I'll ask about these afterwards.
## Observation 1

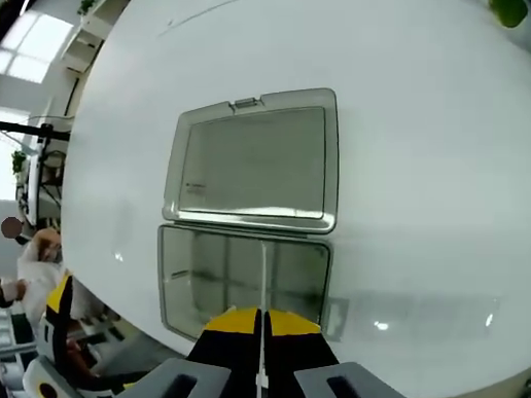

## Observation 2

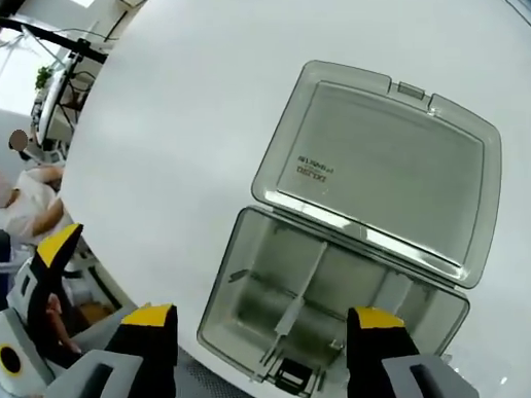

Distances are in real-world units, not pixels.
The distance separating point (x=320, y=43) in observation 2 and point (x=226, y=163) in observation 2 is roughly 6.2 in.
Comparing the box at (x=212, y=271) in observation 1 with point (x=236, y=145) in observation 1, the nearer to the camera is point (x=236, y=145) in observation 1.
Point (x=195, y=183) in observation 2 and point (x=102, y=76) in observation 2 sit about 20.2 in from each other.
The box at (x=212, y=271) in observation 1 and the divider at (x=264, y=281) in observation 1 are 2.4 in apart.
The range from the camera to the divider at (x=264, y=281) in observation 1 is 7.7 in.
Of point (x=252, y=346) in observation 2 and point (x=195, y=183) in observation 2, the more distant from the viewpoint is point (x=195, y=183) in observation 2.
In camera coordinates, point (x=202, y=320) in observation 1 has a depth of 8.7 in.
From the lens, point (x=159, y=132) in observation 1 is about 10.8 in away.
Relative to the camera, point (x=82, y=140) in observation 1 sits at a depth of 16.7 in.
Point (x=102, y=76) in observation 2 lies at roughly 15.3 in from the camera.
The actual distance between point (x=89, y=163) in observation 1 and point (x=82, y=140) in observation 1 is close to 5.5 in.
